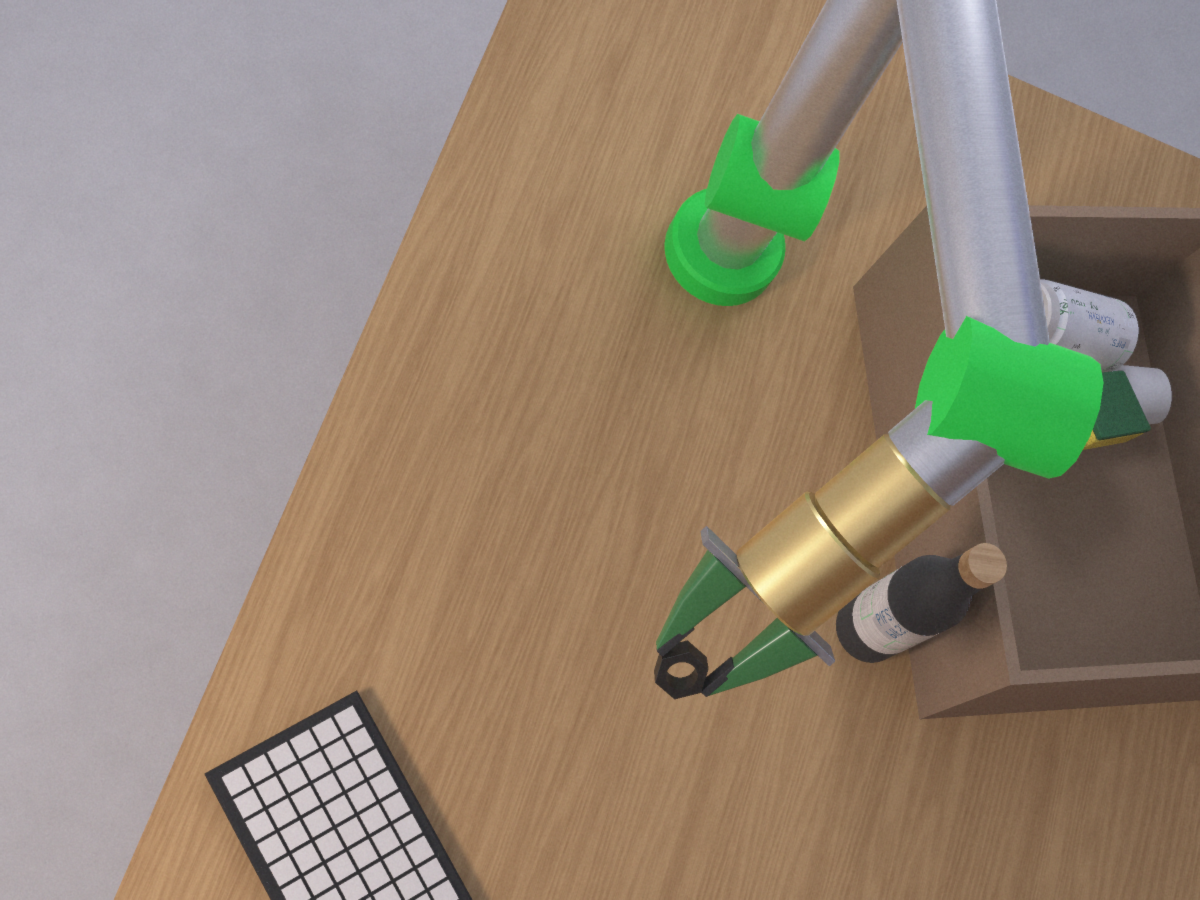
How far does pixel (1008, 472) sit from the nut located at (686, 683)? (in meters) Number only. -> 0.51
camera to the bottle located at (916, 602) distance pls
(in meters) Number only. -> 1.22
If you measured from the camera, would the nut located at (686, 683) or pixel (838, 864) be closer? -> nut located at (686, 683)
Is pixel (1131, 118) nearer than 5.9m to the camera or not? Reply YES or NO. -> YES
